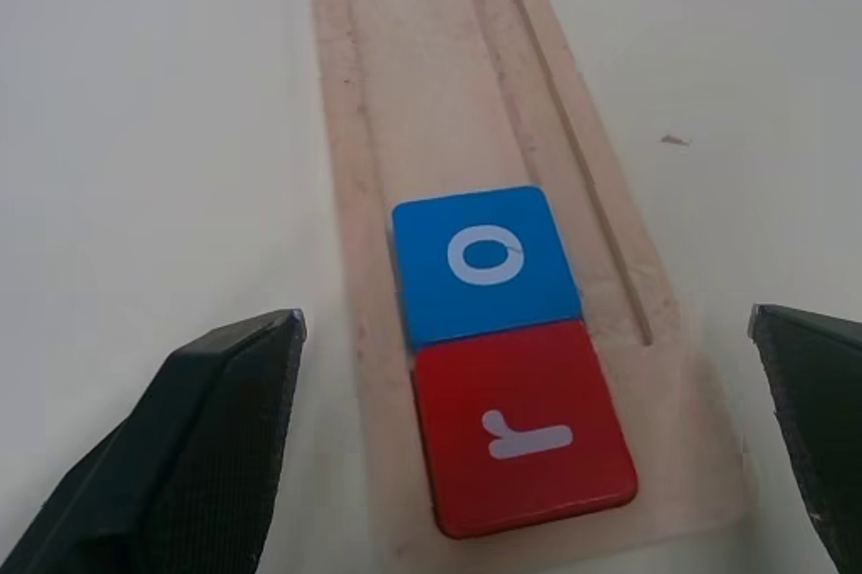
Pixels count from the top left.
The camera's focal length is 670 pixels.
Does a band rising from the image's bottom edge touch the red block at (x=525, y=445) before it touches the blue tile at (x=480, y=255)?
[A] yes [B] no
[A]

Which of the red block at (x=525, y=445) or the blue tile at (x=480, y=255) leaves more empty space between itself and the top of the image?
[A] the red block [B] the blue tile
[A]

